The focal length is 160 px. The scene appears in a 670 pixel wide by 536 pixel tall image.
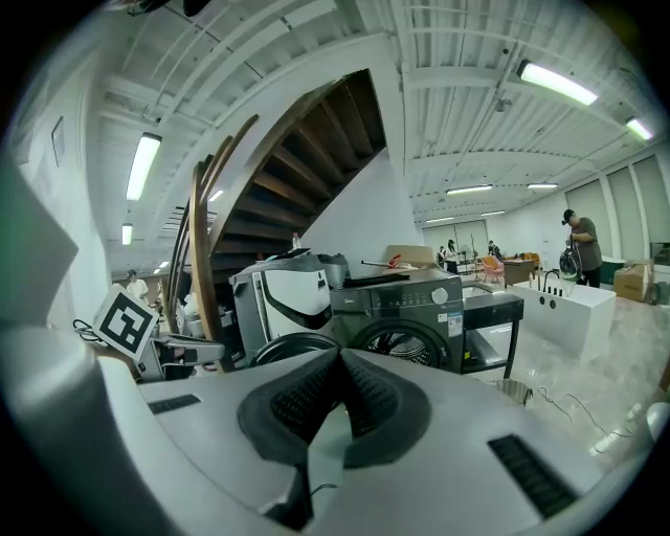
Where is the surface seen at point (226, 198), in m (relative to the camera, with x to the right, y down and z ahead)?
(-1.108, -0.712, 1.325)

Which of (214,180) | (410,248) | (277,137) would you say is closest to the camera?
(277,137)

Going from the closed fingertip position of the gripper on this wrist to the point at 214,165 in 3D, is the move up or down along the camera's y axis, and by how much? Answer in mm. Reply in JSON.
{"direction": "up", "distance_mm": 1202}

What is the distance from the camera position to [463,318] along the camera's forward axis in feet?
1.945

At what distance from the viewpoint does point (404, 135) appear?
1.663 m

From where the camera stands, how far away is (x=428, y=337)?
25.66 inches

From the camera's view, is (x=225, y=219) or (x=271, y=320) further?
(x=225, y=219)

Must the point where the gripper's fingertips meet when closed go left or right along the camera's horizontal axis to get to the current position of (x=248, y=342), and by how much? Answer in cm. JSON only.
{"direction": "left", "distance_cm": 74.7}

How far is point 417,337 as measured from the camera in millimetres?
676

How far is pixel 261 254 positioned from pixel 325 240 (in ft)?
3.252

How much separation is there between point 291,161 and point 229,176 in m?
0.733

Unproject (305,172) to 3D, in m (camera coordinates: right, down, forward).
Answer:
(-0.367, -1.117, 1.639)

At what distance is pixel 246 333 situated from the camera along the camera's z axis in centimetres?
118.4

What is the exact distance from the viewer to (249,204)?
1.464 m

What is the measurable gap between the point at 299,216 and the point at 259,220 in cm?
67.9

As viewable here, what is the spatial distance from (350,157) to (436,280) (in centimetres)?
205.4

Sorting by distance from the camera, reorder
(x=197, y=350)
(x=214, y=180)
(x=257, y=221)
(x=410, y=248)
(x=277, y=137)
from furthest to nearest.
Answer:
(x=410, y=248)
(x=257, y=221)
(x=214, y=180)
(x=277, y=137)
(x=197, y=350)

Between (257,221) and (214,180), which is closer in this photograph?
(214,180)

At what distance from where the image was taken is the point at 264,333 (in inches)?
43.28

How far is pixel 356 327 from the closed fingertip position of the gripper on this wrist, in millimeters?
733

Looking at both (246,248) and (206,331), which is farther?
(246,248)

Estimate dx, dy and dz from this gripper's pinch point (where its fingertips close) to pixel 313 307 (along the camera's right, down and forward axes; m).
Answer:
(-0.161, 0.219, 0.999)

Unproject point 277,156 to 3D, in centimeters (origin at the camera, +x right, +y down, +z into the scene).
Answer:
(-54.2, -103.4, 122.4)

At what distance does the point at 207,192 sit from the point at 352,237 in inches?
77.64

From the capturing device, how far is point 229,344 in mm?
1694

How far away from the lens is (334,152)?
1.757 meters

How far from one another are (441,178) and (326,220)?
331.2 cm
